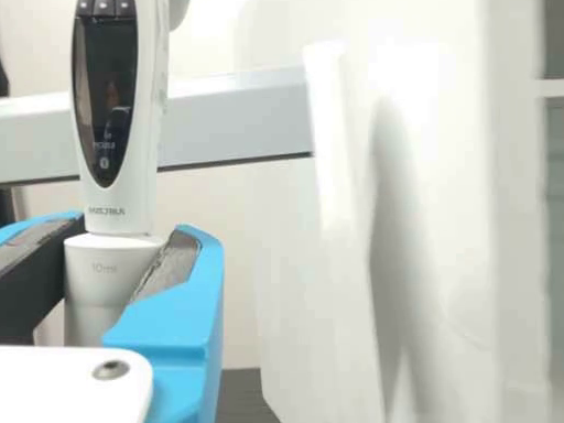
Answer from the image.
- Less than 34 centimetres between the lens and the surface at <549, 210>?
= No
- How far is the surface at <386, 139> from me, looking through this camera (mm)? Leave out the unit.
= 289
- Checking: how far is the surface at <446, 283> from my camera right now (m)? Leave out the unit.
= 0.259
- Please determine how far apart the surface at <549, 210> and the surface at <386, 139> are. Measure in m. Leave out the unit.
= 0.339
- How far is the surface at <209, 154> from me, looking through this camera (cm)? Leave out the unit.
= 26.6
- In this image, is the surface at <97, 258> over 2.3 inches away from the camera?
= Yes
